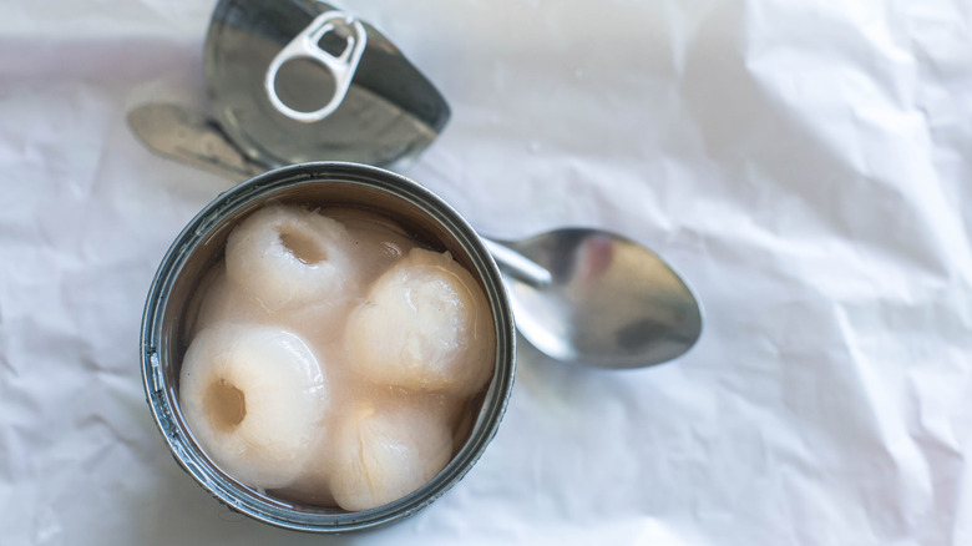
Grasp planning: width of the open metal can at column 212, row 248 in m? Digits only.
0.079

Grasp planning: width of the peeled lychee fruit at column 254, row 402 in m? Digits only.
0.036

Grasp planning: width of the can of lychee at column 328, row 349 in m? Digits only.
0.080

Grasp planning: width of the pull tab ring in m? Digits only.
0.019

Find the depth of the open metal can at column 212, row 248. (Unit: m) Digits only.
0.266

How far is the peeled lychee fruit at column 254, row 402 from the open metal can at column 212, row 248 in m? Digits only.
0.038

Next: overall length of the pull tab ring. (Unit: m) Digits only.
0.030

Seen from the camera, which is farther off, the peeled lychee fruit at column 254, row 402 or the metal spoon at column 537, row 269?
metal spoon

